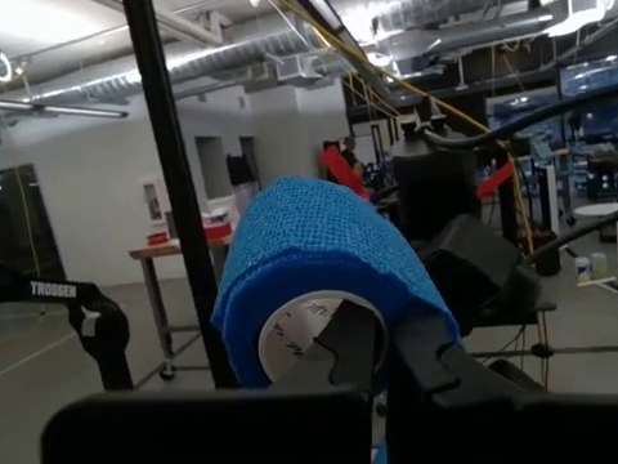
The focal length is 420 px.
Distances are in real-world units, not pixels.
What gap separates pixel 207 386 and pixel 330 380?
3173mm

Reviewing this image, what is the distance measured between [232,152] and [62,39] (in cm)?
235.2

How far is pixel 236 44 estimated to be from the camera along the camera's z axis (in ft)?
15.550

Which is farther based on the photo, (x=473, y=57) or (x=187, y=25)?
(x=473, y=57)

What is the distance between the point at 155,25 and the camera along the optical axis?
65.4 cm

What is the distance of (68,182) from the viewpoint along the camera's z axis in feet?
17.857

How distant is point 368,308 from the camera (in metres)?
0.090

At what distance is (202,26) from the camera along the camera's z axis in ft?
14.368

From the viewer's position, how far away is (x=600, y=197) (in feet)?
14.584

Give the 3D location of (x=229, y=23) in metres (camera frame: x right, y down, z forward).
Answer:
(-0.881, -2.329, 4.715)

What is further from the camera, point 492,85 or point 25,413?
point 492,85

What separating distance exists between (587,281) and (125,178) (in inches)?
205.34

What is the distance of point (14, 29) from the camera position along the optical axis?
387.3 centimetres

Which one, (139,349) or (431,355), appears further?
(139,349)

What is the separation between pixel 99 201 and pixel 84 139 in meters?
0.791

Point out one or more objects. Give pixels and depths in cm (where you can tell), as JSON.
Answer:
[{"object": "roll", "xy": [317, 258], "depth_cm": 9.2}, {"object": "white core", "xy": [296, 328], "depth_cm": 9.6}, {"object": "wall", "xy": [193, 174]}]

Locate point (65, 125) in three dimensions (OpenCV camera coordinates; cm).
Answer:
(-305.2, -133.0, 536.7)

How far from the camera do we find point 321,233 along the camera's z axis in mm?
100
